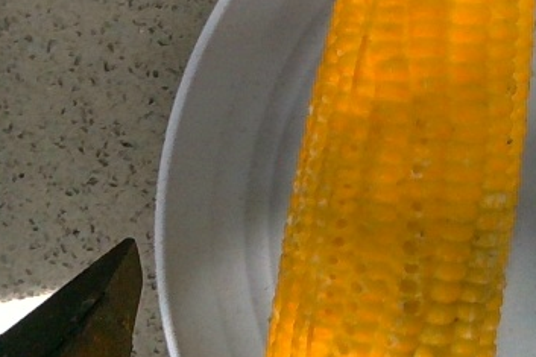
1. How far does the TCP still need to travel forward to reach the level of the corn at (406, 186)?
13 millimetres along the approach axis.
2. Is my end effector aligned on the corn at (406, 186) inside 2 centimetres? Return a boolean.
true
